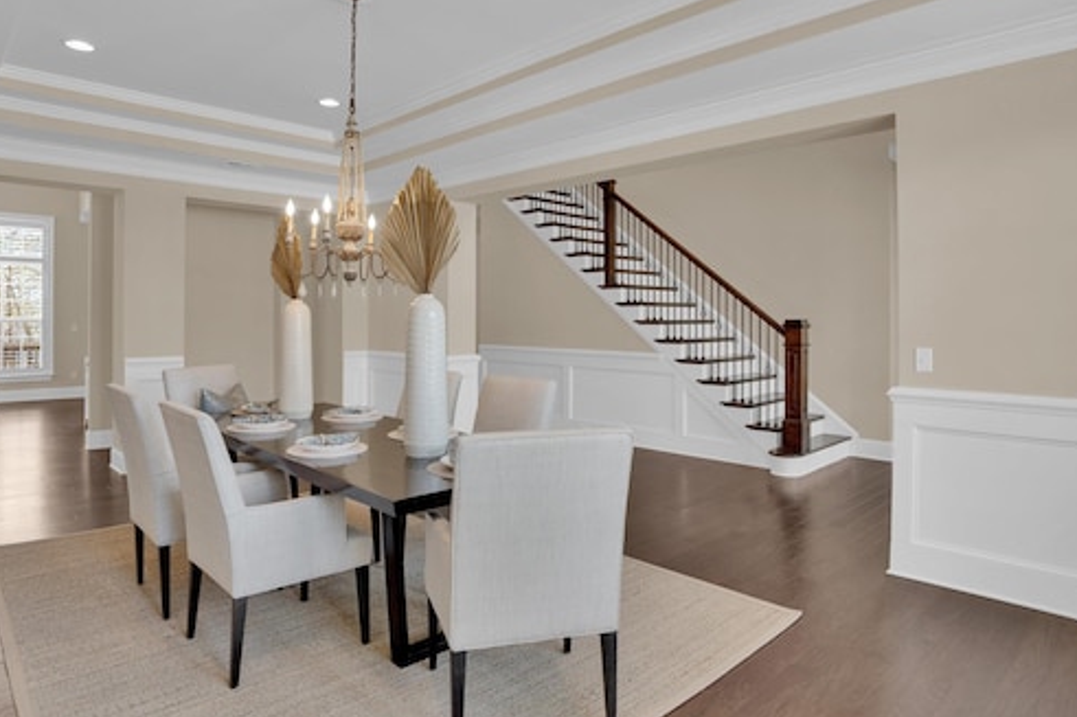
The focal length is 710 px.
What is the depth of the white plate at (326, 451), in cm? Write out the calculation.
Edges: (286, 449), (367, 449)
Actual span: about 32.3 cm
Apparent span = 367 - 286 = 81 px
Depth = focal length * actual span / apparent span = 710 * 32.3 / 81 = 283.1 cm
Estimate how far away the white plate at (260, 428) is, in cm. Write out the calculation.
Edges: (226, 429), (293, 429)
Actual span: about 31.0 cm
Apparent span = 293 - 226 = 67 px
Depth = focal length * actual span / apparent span = 710 * 31.0 / 67 = 328.5 cm
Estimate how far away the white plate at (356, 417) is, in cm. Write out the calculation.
Edges: (322, 415), (382, 417)
Actual span: about 31.2 cm
Apparent span = sqrt((382 - 322)^2 + (417 - 415)^2) = 60 px
Depth = focal length * actual span / apparent span = 710 * 31.2 / 60 = 369.2 cm
